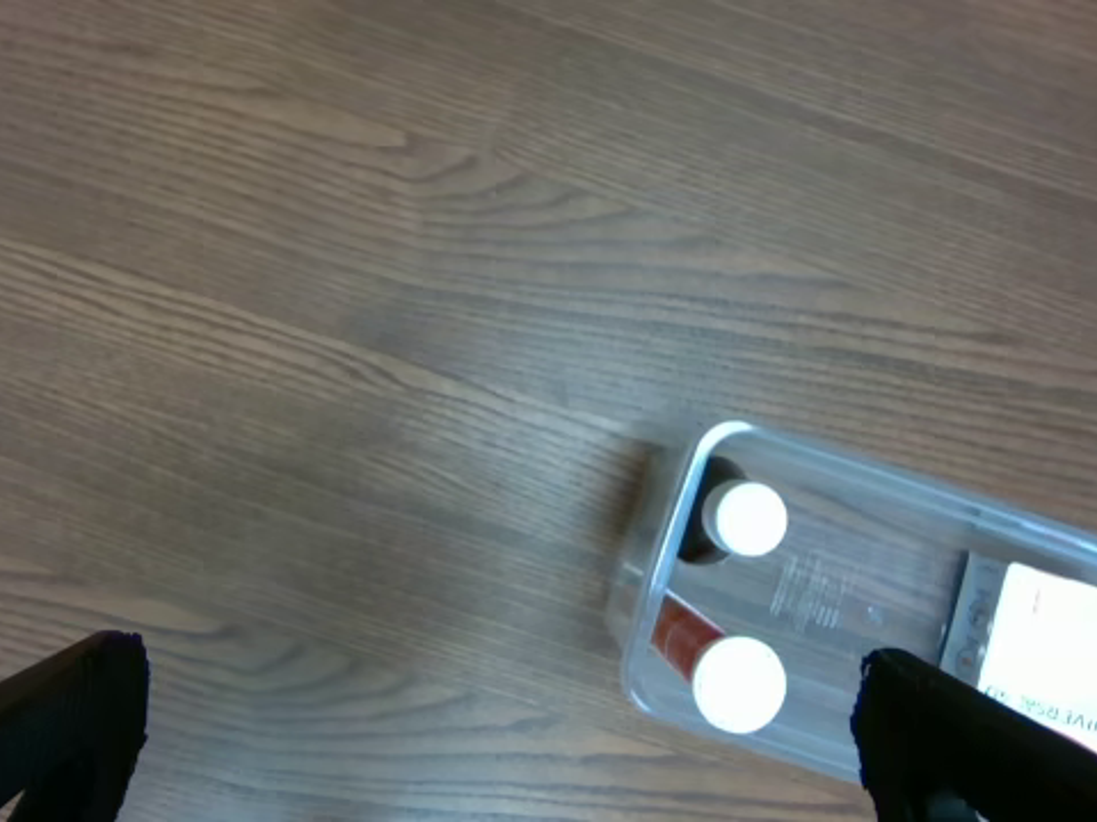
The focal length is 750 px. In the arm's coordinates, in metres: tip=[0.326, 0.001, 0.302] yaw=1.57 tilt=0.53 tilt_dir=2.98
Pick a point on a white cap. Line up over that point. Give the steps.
White cap: at (737, 670)
Where the gripper would land: (443, 511)
Offset right in the image ≈ 0.103 m
Offset up in the image ≈ -0.047 m
Image right, in the arm's axes = (cos(yaw), sin(yaw)) = (cos(1.57), sin(1.57)) = (0.001, 1.000)
Image up, in the arm's axes = (-sin(yaw), cos(yaw)) = (-1.000, 0.001)
Move = offset right × image right + offset up × image up = 0.103 × (0.001, 1.000) + (-0.047) × (-1.000, 0.001) = (0.047, 0.103) m
Target = tip + move = (0.326, 0.001) + (0.047, 0.103) = (0.373, 0.104) m
Length of the move = √(0.047² + 0.103²) = 0.113 m
Already lined up (within 0.02 m)? 0.113 ≥ 0.02, so no
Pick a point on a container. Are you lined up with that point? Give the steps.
Container: at (878, 571)
Where the gripper would land: (443, 511)
Offset right in the image ≈ 0.245 m
Offset up in the image ≈ -0.034 m
Image right, in the arm's axes = (cos(yaw), sin(yaw)) = (cos(1.57), sin(1.57)) = (0.001, 1.000)
Image up, in the arm's axes = (-sin(yaw), cos(yaw)) = (-1.000, 0.001)
Move = offset right × image right + offset up × image up = 0.245 × (0.001, 1.000) + (-0.034) × (-1.000, 0.001) = (0.034, 0.245) m
Target = tip + move = (0.326, 0.001) + (0.034, 0.245) = (0.360, 0.246) m
Length of the move = √(0.034² + 0.245²) = 0.247 m
Lined up (within 0.02 m)? 0.247 ≥ 0.02, so no
